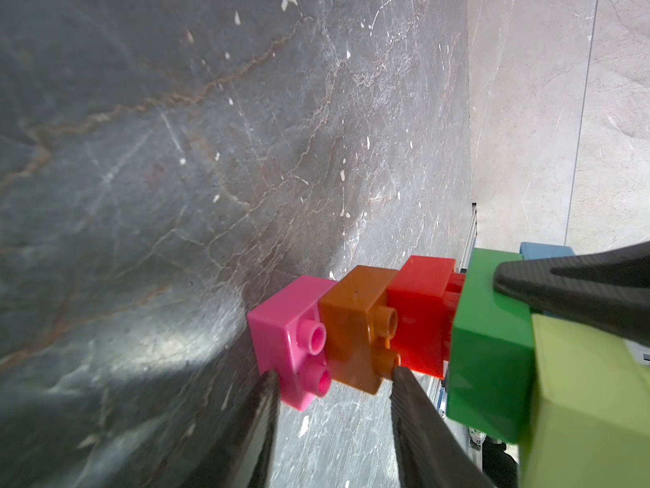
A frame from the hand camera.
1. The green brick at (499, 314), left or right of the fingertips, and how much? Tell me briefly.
About 4.5 centimetres to the right.
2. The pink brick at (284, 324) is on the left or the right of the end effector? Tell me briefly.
Pretty sure it's left.
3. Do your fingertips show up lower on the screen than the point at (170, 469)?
No.
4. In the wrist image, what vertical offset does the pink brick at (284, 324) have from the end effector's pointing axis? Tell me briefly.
Nudge it 3.0 centimetres up.
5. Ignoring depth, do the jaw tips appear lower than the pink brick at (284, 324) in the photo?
Yes.
